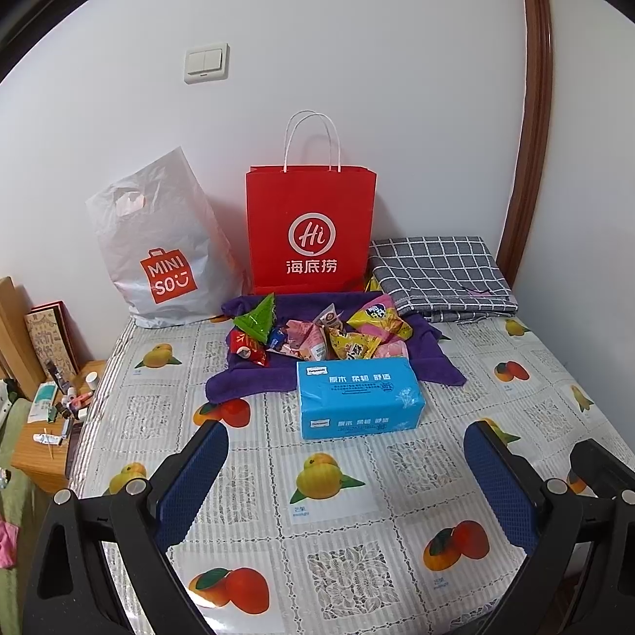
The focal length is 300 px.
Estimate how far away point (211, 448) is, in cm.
9.3
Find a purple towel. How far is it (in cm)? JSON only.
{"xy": [243, 378], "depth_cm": 39.9}
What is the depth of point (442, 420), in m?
0.407
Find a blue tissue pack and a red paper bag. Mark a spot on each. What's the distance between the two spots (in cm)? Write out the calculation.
Blue tissue pack: at (347, 397), depth ≈ 35.3 cm
Red paper bag: at (308, 215), depth ≈ 49.1 cm
Gap in the image plane ≈ 29.4 cm
Depth gap = 49.1 - 35.3 = 13.8 cm
Total distance = sqrt(gap in the image plane^2 + depth gap^2) = sqrt(29.4^2 + 13.8^2) = 32.5 cm
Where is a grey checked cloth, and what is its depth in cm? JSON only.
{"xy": [447, 279], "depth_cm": 64.6}
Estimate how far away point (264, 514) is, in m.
0.278
